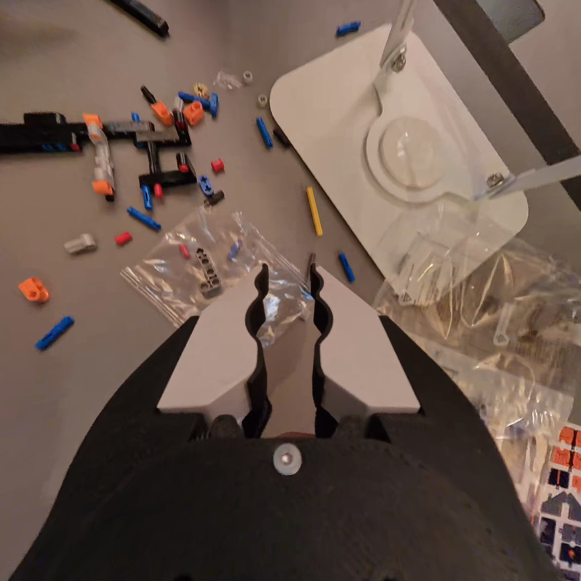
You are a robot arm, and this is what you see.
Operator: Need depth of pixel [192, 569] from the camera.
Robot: About 3.7 centimeters
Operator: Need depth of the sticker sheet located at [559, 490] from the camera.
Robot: About 21.1 centimeters
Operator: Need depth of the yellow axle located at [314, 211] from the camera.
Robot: About 19.4 centimeters
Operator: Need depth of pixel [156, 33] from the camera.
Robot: About 18.9 centimeters
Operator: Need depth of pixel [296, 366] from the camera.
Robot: About 18.4 centimeters
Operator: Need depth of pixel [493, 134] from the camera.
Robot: About 23.8 centimeters
